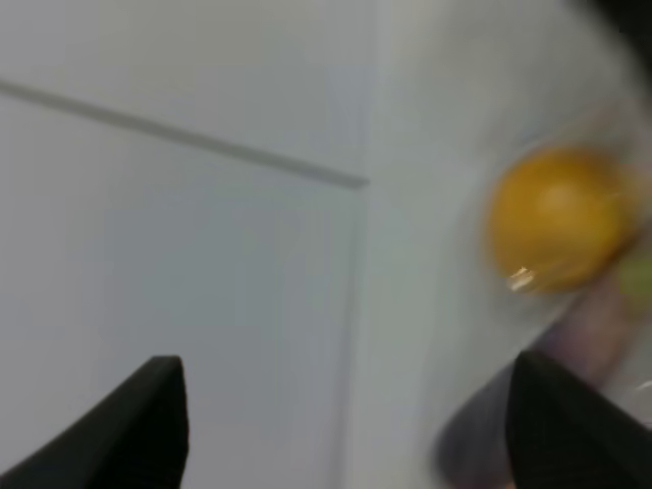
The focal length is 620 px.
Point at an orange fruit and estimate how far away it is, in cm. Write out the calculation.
Pixel: (562, 214)
Opposite edges: (489, 246), (627, 191)
Size in pixels = √((627 - 489)² + (246 - 191)²) = 149 px
True size ≈ 7.8 cm
Distance = focal length · true size / size in pixels = 620 · 7.8 / 149 = 32.5 cm
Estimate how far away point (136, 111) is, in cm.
56.1
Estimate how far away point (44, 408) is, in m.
0.477
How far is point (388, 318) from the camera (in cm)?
55.2
